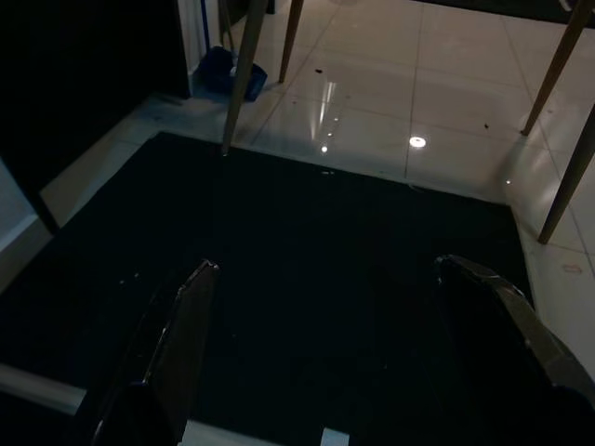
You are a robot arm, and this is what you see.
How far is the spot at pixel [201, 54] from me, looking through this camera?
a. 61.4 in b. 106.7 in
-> a
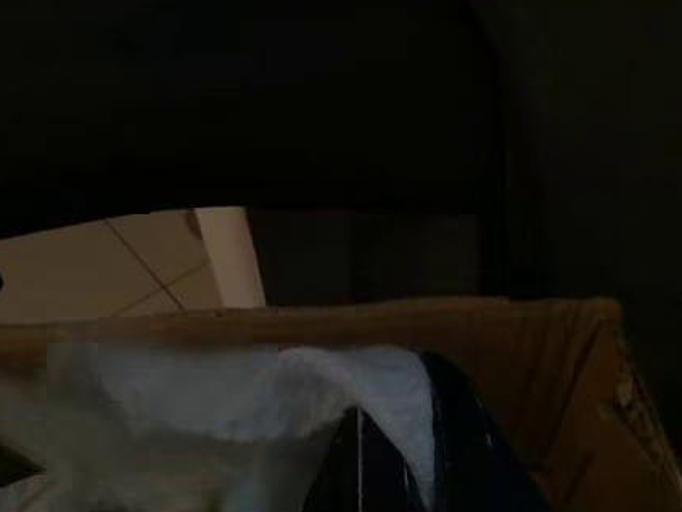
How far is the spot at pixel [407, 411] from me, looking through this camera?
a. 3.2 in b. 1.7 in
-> a
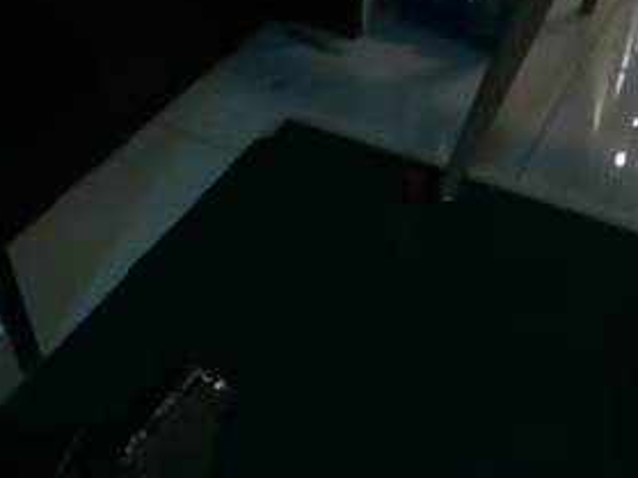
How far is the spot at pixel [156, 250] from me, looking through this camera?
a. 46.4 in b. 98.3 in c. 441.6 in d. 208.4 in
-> a
